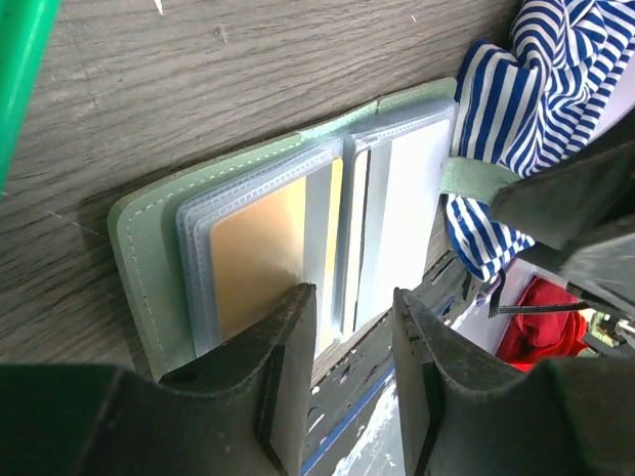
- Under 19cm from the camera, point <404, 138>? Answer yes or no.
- Yes
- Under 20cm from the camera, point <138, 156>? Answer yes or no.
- Yes
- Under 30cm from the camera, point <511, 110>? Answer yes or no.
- Yes
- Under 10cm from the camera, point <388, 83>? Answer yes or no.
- No
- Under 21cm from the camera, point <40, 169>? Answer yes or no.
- Yes
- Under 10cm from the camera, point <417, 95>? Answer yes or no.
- No
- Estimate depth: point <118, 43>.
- 8.5cm
